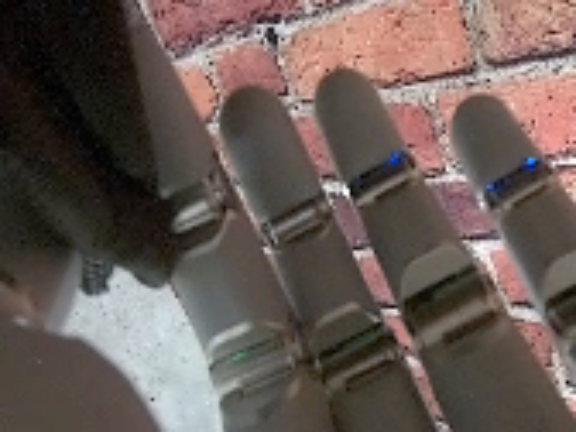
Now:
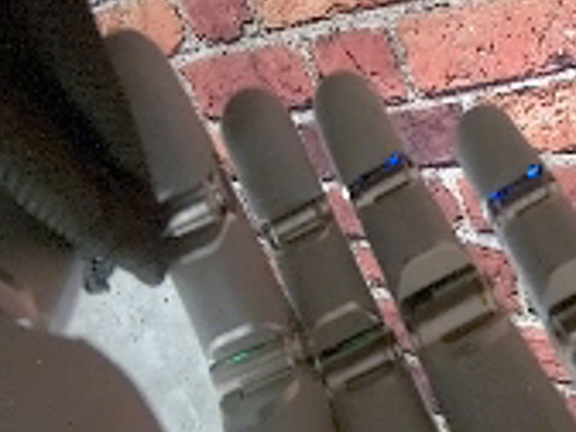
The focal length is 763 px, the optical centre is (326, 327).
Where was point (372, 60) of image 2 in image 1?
[409, 133]
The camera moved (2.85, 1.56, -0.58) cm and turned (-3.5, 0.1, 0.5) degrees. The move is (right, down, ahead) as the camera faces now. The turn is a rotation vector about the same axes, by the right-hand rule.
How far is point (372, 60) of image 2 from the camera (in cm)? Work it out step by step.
In image 1: (409, 133)
Lens distortion: small, but non-square pixels can throw off triangulation
Estimated depth ≈ 62.2 cm
